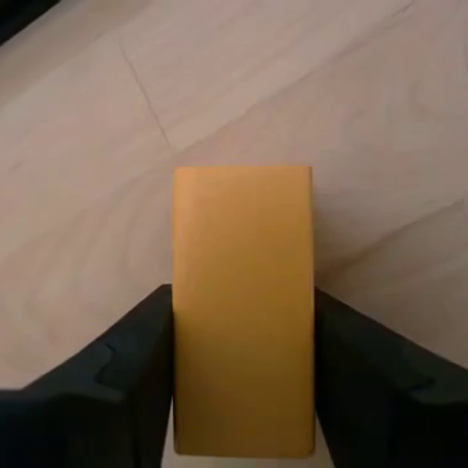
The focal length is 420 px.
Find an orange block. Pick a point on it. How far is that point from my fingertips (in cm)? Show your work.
Where the fingertips would meet: pixel (236, 312), depth ≈ 11.0 cm
Orange block: pixel (243, 312), depth ≈ 8.8 cm
Forward = object depth − fingertip depth = 8.8 − 11.0 = -2.2 cm
Right of the fingertips ≈ 0.0 cm
Down from the fingertips ≈ -0.4 cm
Distance = √(forward² + right² + down²) = √((-2.2)² + 0.0² + (-0.4)²) = 2.2 cm
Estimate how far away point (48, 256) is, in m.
0.134
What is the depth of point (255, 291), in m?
0.088
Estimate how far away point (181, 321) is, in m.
0.090
